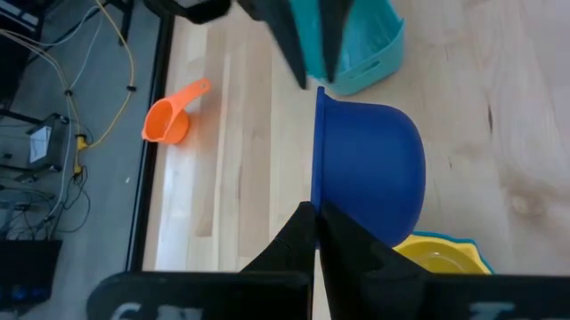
<question>whats closer to the camera point (532, 261) or point (118, 160)</question>
<answer>Between point (118, 160) and point (532, 261), the nearer to the camera turns out to be point (532, 261).</answer>
<question>How much distance separates the camera from point (551, 82)?</question>
<answer>The estimated depth of point (551, 82) from the camera is 24.3 centimeters.</answer>
<question>depth check: point (242, 136) vs point (474, 24), which is farther</question>
<answer>Between point (242, 136) and point (474, 24), the one lying at greater depth is point (242, 136).</answer>
<question>Q: distance between point (242, 136) and point (551, 82)?</question>
<answer>In the real scene, point (242, 136) and point (551, 82) are separated by 33.5 centimeters, point to point.</answer>
<question>camera to point (353, 132) distance pls</question>
<answer>Measured from the camera, point (353, 132) is 11.8 centimeters away.</answer>
<question>Distance from camera to point (35, 114): does it exceed 700 centimeters? Return a boolean.</question>
<answer>false</answer>
<question>Straight-line distance, point (353, 132) to point (118, 160)?</question>
<answer>Going straight from point (353, 132) to point (118, 160) covers 248.7 centimeters.</answer>
